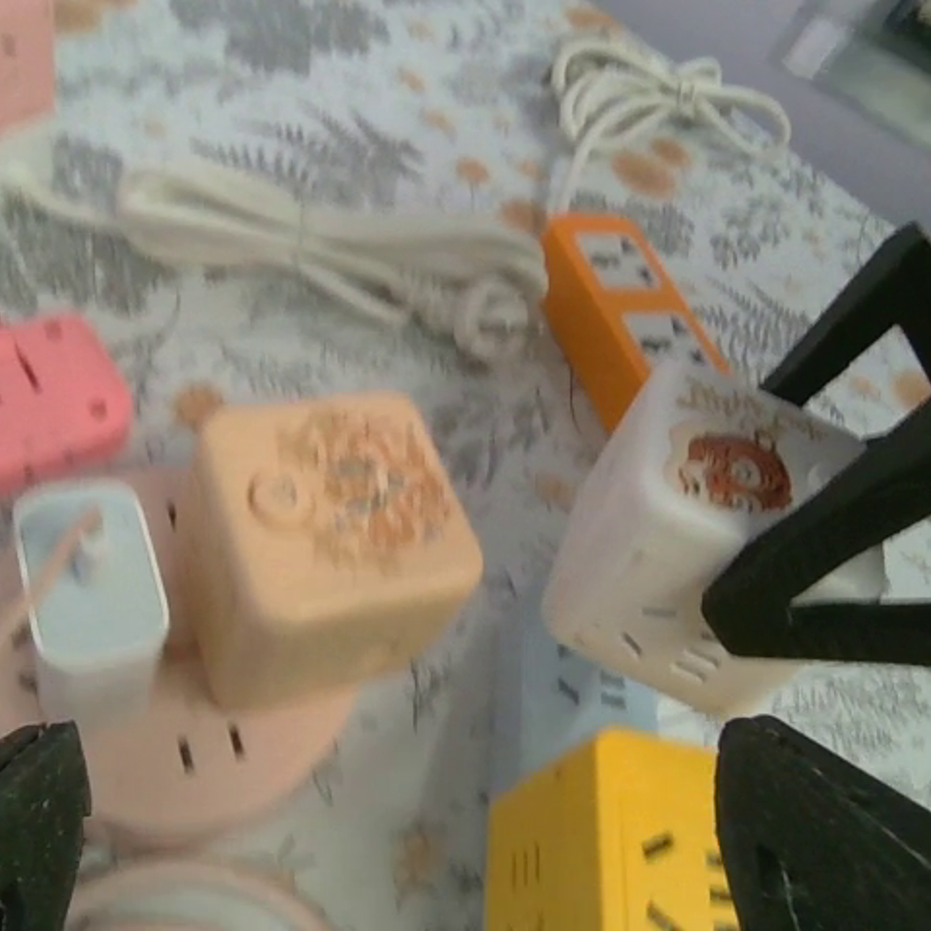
<question>Should a gripper that must stay clear of the tan cube at <328, 577> avoid moving left from the plug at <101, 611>, as seen by the camera?
(A) no
(B) yes</question>
<answer>A</answer>
<question>If the image were wrongly displayed as its mirror image, which way would one look from the tan cube at <328, 577> to find the plug, right or left?
(A) right
(B) left</question>
<answer>A</answer>
